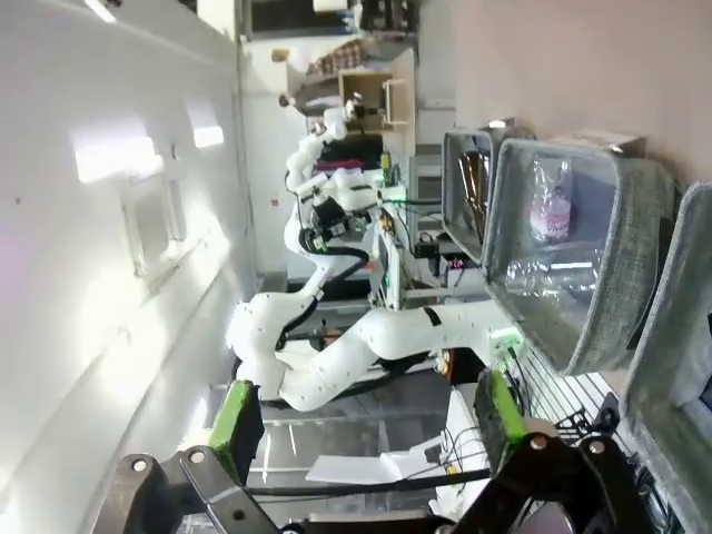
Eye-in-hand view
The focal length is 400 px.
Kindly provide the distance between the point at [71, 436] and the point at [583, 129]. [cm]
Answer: 226
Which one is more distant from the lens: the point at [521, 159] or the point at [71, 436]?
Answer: point at [71, 436]
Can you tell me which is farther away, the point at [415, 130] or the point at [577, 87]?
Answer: point at [415, 130]
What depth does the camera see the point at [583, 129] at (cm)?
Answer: 44
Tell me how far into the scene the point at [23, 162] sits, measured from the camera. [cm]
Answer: 139
